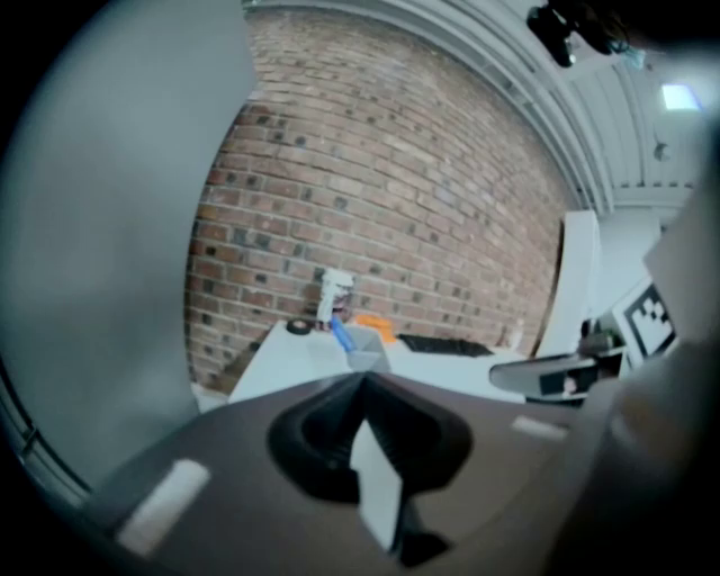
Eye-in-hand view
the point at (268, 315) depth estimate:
49.8 cm
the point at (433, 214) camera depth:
57.0 cm
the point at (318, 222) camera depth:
48.7 cm
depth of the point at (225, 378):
49.2 cm
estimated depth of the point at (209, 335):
45.8 cm
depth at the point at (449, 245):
60.8 cm
